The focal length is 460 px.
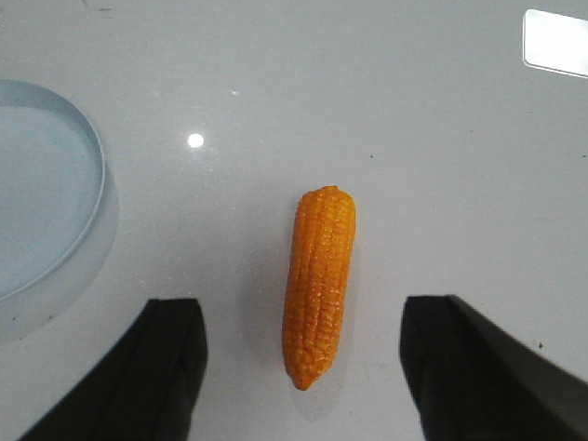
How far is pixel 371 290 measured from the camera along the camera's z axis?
0.34 metres

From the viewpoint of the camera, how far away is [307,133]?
0.39 meters

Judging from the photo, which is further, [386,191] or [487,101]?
[487,101]

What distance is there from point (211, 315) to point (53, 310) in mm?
108

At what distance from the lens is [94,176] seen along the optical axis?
0.36 metres

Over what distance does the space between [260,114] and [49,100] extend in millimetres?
171

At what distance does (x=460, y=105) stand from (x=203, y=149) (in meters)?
0.23

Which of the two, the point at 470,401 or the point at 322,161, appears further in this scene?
the point at 322,161

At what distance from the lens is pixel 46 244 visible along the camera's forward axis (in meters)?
0.34

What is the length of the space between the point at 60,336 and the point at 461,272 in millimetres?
291

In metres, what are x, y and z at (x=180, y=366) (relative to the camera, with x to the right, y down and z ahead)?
(-0.022, 0.029, 0.091)

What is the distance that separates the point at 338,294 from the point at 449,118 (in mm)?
204

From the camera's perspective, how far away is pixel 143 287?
1.082ft

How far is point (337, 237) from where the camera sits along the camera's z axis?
30.8 cm

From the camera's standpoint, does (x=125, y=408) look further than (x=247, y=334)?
No

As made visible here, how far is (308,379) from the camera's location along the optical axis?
0.949 ft

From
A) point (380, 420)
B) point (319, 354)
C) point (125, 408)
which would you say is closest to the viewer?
point (125, 408)

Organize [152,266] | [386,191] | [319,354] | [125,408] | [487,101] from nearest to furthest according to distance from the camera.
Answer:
1. [125,408]
2. [319,354]
3. [152,266]
4. [386,191]
5. [487,101]

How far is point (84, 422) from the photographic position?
0.241ft

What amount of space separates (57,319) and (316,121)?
249 mm

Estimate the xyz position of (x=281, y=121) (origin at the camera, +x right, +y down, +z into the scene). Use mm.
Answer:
(-11, -85, 390)

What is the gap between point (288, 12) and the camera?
437 mm

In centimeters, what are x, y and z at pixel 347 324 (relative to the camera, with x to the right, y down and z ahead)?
(3.8, 7.4, 33.2)
